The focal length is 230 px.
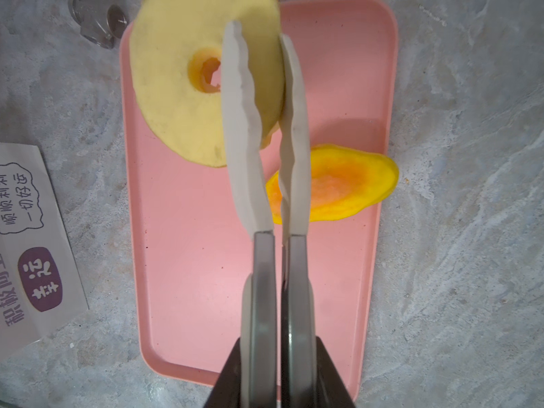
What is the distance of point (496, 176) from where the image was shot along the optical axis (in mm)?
199

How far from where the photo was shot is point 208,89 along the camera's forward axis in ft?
0.424

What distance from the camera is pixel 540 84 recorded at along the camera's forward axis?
7.42 inches

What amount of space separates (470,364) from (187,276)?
315 mm

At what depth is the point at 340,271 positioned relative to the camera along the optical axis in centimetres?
23.2

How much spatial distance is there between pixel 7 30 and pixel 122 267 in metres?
0.294

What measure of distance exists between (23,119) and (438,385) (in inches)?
22.33

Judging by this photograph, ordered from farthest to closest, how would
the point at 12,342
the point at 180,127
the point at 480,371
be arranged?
1. the point at 12,342
2. the point at 480,371
3. the point at 180,127

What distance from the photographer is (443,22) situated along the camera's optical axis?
200 mm

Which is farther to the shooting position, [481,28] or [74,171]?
[74,171]

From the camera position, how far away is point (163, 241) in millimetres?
274

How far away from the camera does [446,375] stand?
8.72 inches

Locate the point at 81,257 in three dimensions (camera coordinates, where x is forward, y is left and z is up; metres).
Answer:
(0.309, 0.253, -0.067)

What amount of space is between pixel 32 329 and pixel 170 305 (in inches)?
5.86

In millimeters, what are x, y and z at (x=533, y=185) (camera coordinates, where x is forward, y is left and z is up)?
(194, -227, 15)

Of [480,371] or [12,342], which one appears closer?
[480,371]

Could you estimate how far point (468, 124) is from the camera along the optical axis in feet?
0.660

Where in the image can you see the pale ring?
(175, 88)
